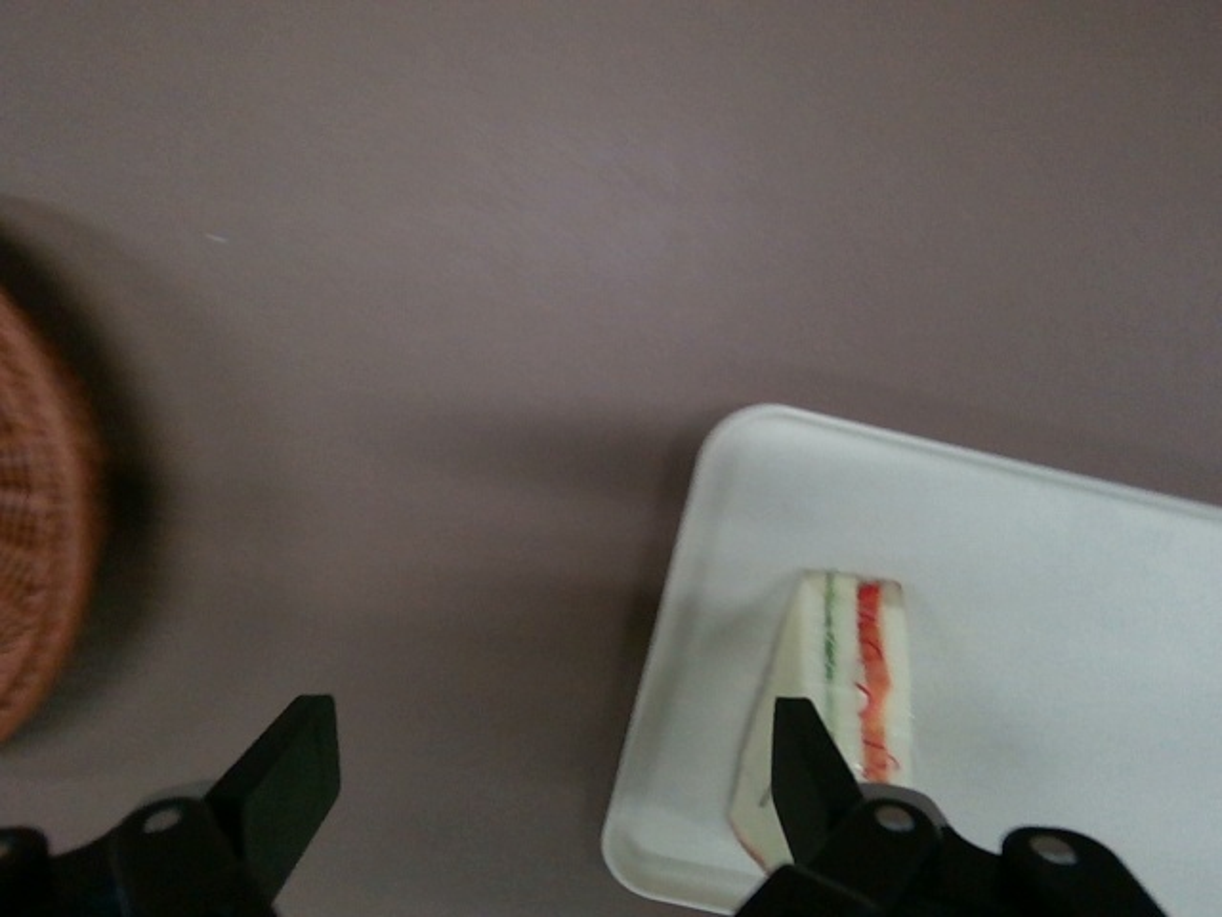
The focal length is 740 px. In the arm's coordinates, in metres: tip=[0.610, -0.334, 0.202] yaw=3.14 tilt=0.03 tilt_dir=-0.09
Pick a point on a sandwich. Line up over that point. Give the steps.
Sandwich: pixel (848, 700)
Going straight down, the gripper lands at: (602, 510)
Error right in the picture ≈ 0.110 m
Error up in the picture ≈ -0.078 m
Picture right, in the arm's axes = (cos(yaw), sin(yaw)) = (cos(3.14), sin(3.14)) = (-1.000, 0.002)
Picture up, in the arm's axes = (-sin(yaw), cos(yaw)) = (-0.002, -1.000)
Move = error right · picture right + error up · picture up = 0.110 · (-1.000, 0.002) + (-0.078) · (-0.002, -1.000) = (-0.110, 0.078) m
Goal = tip + move = (0.610, -0.334) + (-0.110, 0.078) = (0.500, -0.256) m
Distance to move = √((-0.110)² + 0.078²) = 0.135 m
Lined up to begin with (within 0.02 m)? 0.135 ≥ 0.02, so no
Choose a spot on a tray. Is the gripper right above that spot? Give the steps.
Tray: pixel (1072, 633)
Going straight down, the gripper lands at: (602, 510)
Error right in the picture ≈ 0.230 m
Error up in the picture ≈ -0.065 m
Picture right, in the arm's axes = (cos(yaw), sin(yaw)) = (cos(3.14), sin(3.14)) = (-1.000, 0.002)
Picture up, in the arm's axes = (-sin(yaw), cos(yaw)) = (-0.002, -1.000)
Move = error right · picture right + error up · picture up = 0.230 · (-1.000, 0.002) + (-0.065) · (-0.002, -1.000) = (-0.230, 0.065) m
Goal = tip + move = (0.610, -0.334) + (-0.230, 0.065) = (0.380, -0.269) m
Distance to move = √((-0.230)² + 0.065²) = 0.239 m
Lined up (within 0.02 m)? 0.239 ≥ 0.02, so no
